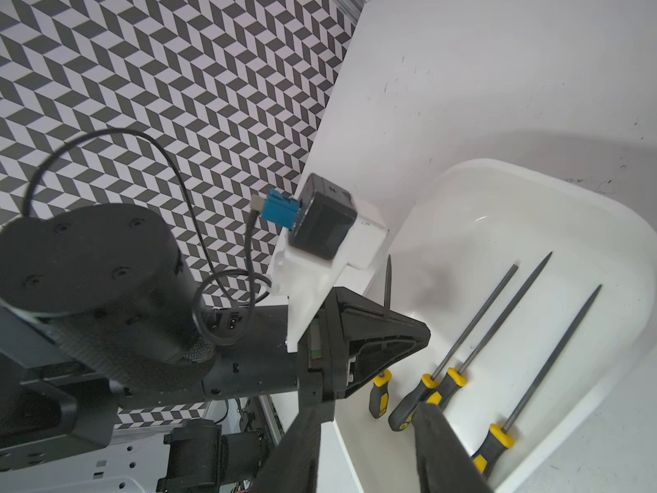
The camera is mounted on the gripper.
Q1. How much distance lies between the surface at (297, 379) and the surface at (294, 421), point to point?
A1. 8.6 centimetres

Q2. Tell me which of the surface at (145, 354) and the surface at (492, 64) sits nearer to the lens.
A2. the surface at (145, 354)

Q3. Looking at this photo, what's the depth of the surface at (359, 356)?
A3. 20.4 centimetres

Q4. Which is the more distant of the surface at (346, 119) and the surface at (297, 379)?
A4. the surface at (346, 119)

